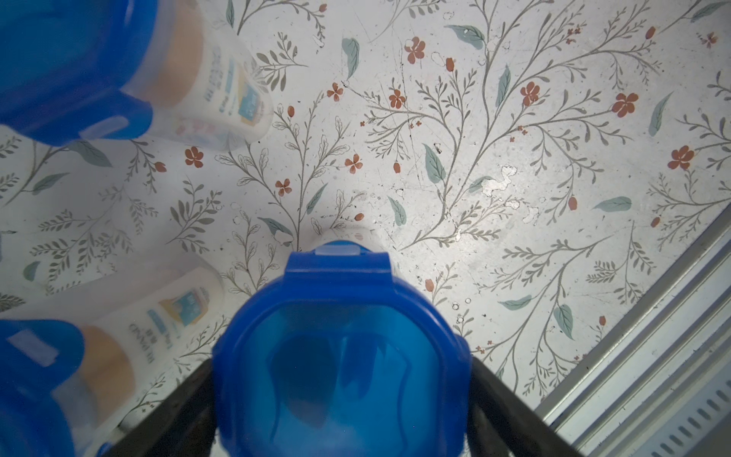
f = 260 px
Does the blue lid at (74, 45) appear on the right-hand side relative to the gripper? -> no
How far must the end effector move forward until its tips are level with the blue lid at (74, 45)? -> 2.3 centimeters
